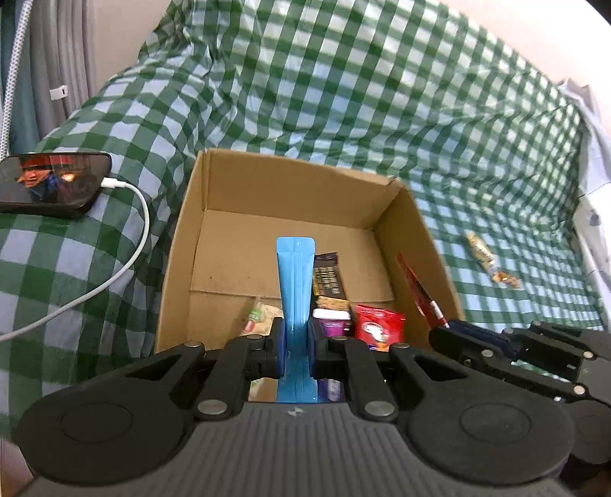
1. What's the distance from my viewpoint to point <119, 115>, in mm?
272
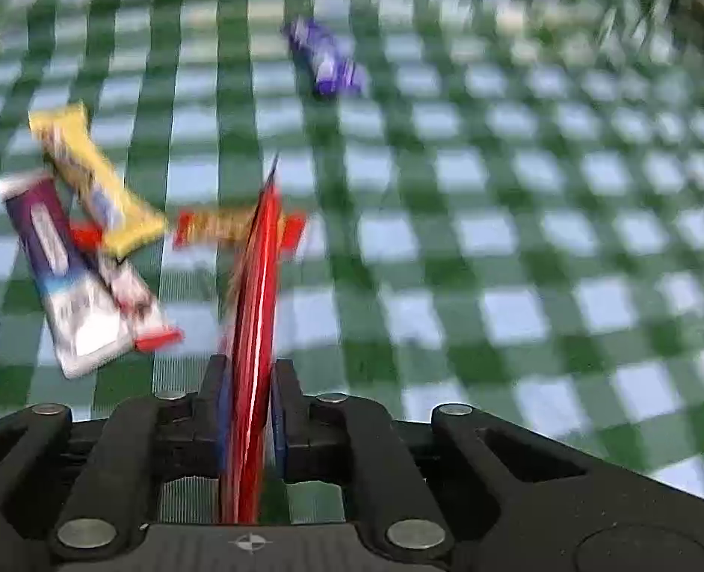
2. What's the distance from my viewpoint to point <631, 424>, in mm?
241
